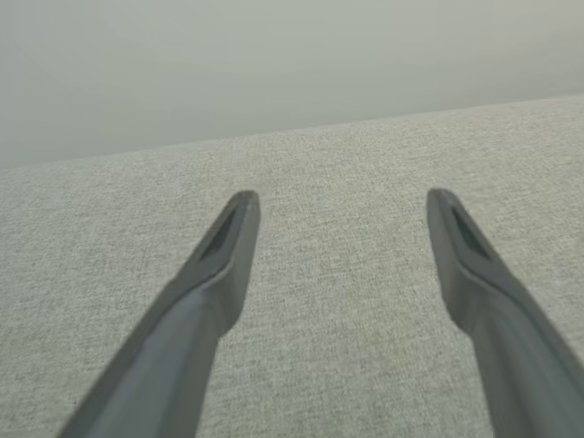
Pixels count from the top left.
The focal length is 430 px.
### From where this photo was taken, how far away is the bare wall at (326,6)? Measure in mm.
454

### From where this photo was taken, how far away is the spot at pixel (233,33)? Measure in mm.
472

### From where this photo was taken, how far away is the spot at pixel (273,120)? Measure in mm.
547

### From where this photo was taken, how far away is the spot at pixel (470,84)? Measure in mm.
524

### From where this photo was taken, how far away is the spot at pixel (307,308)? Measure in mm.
174

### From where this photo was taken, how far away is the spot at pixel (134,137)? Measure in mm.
555

